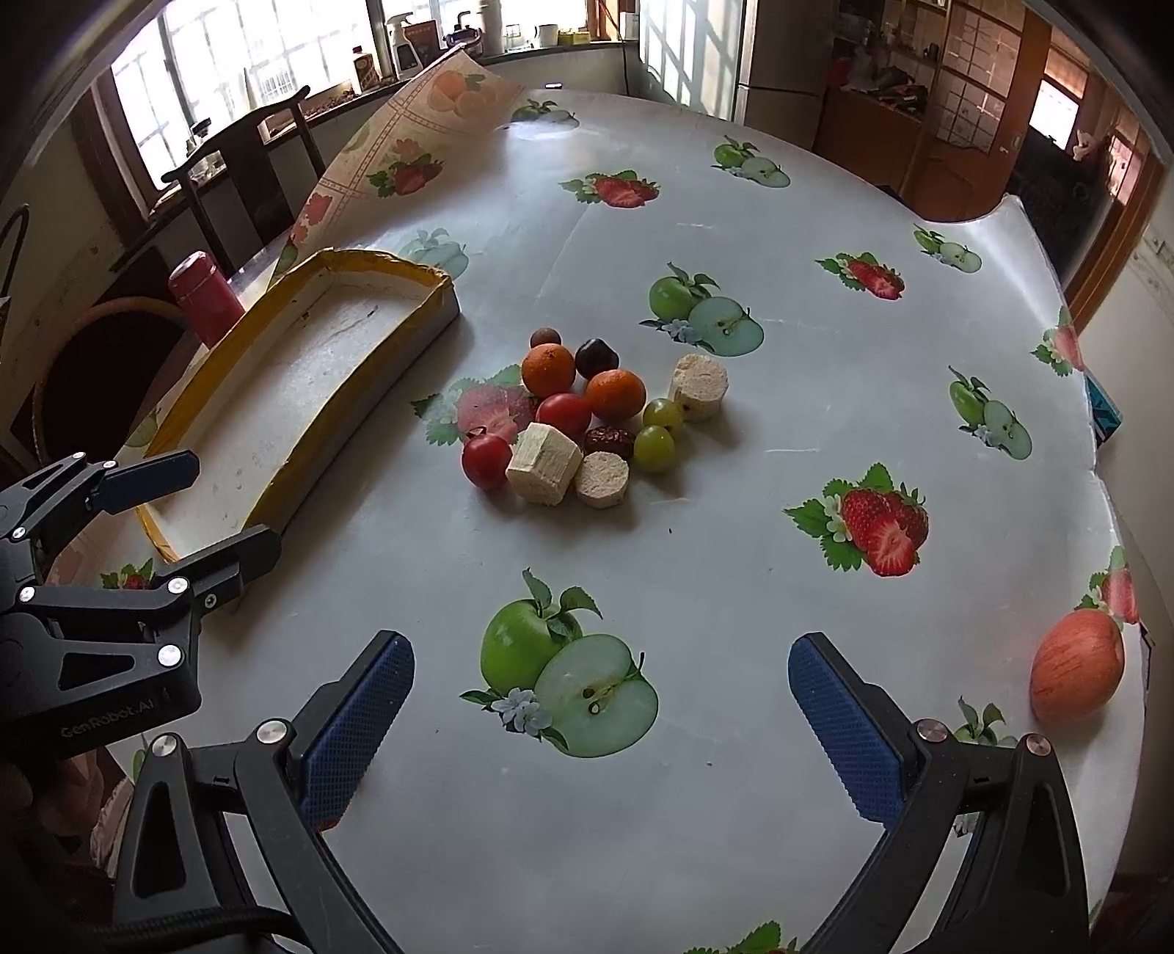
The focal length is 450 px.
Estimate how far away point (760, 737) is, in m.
0.184
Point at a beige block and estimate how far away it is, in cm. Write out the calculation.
Location: (544, 465)
Edge pixels: (525, 499), (559, 432)
Size in the image = sqrt((559 - 525)**2 + (499 - 432)**2) = 75 px
Real size ~ 4.1 cm
Distance = focal length * real size / size in the image = 450 * 4.1 / 75 = 24.6 cm
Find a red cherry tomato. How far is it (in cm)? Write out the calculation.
Location: (564, 412)
Edge pixels: (543, 401), (589, 424)
Size in the image = sqrt((589 - 543)**2 + (424 - 401)**2) = 51 px
Real size ~ 3.1 cm
Distance = focal length * real size / size in the image = 450 * 3.1 / 51 = 27.4 cm
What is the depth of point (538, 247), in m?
0.342
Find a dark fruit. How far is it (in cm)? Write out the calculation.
Location: (617, 442)
Edge pixels: (584, 437), (633, 445)
Size in the image = sqrt((633 - 584)**2 + (445 - 437)**2) = 50 px
Real size ~ 2.9 cm
Distance = focal length * real size / size in the image = 450 * 2.9 / 50 = 26.1 cm
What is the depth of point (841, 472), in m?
0.251
